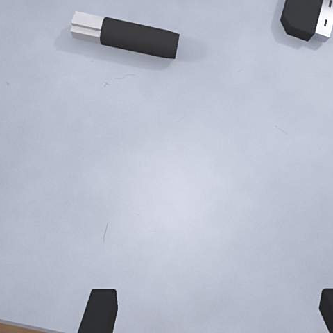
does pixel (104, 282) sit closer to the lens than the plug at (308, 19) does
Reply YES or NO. YES
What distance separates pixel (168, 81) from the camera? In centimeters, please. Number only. 19.9
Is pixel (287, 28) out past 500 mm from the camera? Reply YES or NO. NO
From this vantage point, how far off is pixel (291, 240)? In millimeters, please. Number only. 188
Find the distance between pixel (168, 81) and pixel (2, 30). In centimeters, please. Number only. 9.0
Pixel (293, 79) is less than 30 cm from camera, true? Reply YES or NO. YES
